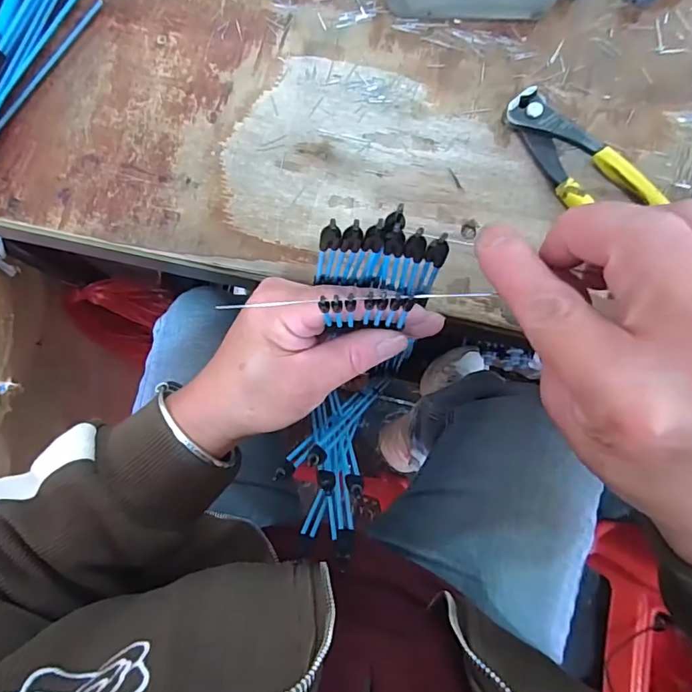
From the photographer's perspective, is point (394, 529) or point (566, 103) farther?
point (394, 529)

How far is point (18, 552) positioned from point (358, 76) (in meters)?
0.349

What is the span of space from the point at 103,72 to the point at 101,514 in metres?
0.289

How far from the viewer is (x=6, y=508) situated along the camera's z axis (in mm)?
232

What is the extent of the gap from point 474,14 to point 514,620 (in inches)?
17.53

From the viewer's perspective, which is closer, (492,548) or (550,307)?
(550,307)

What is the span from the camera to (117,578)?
0.808 feet

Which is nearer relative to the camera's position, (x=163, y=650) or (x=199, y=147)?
(x=163, y=650)

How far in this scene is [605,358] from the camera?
145mm

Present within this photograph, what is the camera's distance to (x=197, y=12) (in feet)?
1.074

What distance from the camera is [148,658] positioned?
165 millimetres

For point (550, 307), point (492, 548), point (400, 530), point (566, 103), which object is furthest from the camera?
point (400, 530)

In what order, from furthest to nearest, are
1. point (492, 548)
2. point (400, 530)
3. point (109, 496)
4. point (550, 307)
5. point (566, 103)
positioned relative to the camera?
point (400, 530) → point (492, 548) → point (566, 103) → point (109, 496) → point (550, 307)

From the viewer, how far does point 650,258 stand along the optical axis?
135mm

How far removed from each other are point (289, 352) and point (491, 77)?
251 millimetres

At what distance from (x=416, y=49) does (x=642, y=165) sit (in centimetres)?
16.9

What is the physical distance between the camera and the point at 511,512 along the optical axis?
0.407 meters

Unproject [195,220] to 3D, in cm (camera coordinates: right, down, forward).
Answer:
(-9.9, -8.2, 30.7)

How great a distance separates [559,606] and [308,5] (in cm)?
49.3

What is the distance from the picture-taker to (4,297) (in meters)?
0.391

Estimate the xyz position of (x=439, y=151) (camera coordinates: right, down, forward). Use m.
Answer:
(0.061, -0.131, 0.329)

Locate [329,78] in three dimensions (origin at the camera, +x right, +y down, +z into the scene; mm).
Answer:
(-12, -184, 329)

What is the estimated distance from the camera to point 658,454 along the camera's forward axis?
0.473ft
